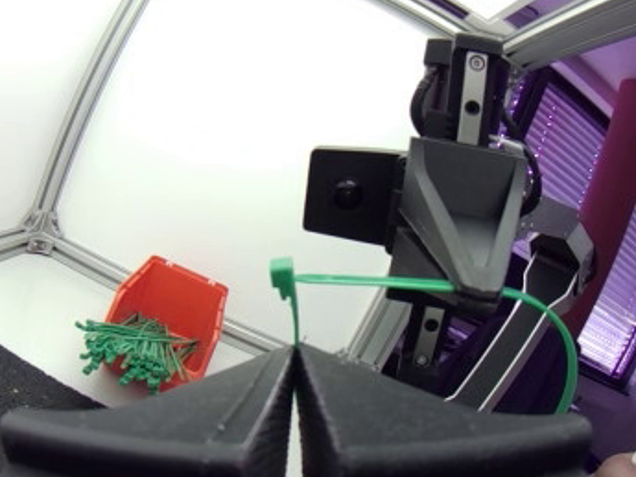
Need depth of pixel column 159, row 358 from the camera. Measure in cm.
45.7 centimeters.

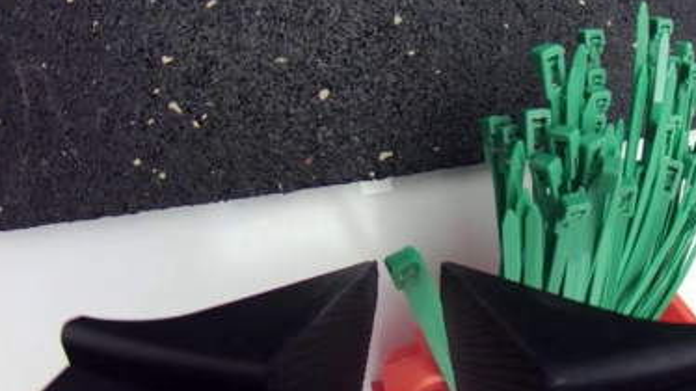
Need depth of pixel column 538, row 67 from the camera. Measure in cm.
10.0 centimeters.

